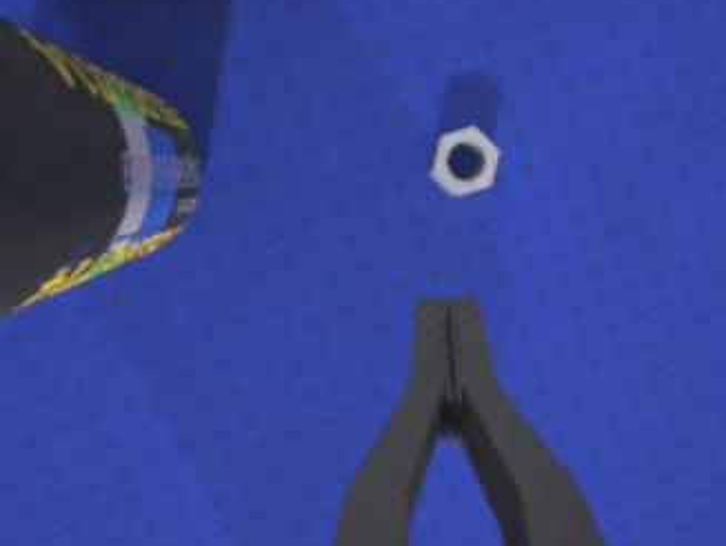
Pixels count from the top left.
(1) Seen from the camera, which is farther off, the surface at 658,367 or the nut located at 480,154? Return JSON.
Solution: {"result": "surface at 658,367"}
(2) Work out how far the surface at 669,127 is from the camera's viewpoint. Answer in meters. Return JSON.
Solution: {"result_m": 0.178}
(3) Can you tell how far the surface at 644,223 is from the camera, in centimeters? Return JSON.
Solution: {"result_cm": 18.4}
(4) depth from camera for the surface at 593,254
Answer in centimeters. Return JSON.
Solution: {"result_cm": 18.4}
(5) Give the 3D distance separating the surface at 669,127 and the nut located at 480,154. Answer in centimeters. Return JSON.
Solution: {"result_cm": 7.0}
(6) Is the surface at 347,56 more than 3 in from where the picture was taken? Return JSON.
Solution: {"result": true}
